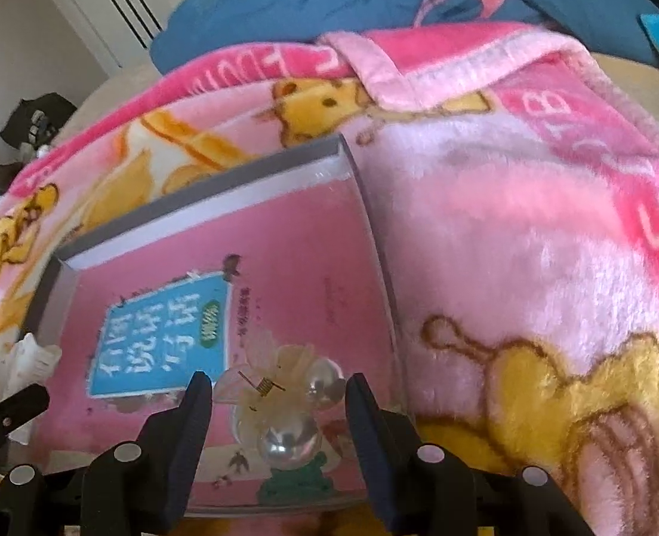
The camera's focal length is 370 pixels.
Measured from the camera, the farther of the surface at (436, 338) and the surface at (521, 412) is the surface at (436, 338).
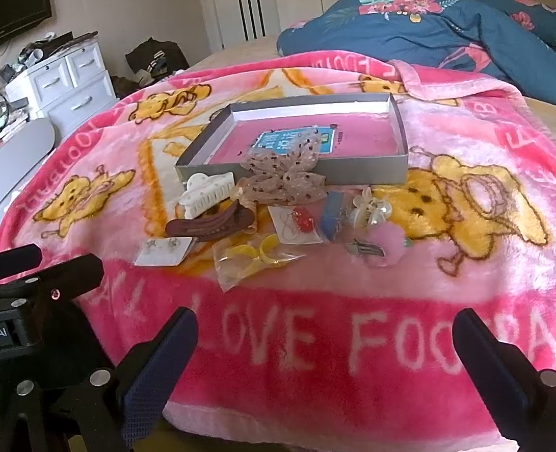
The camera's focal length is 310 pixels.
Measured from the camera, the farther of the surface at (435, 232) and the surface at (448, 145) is the surface at (448, 145).
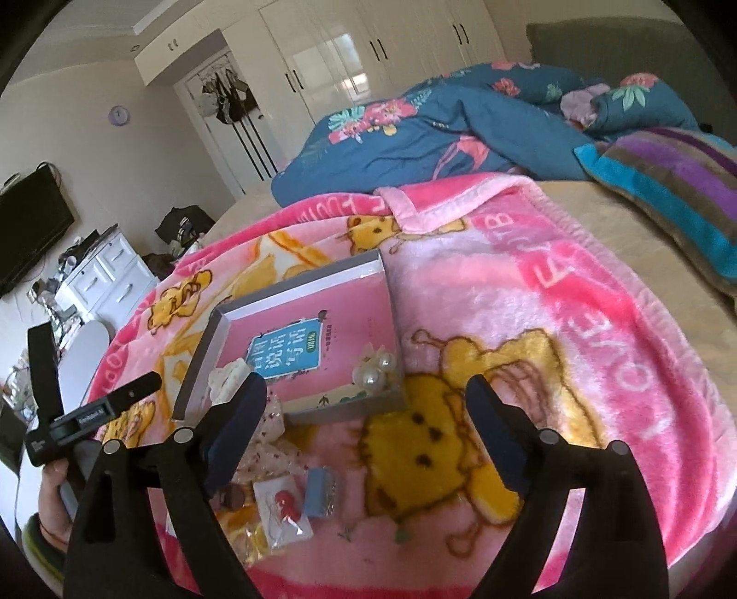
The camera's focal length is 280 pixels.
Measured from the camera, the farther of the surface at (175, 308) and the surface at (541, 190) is the surface at (175, 308).
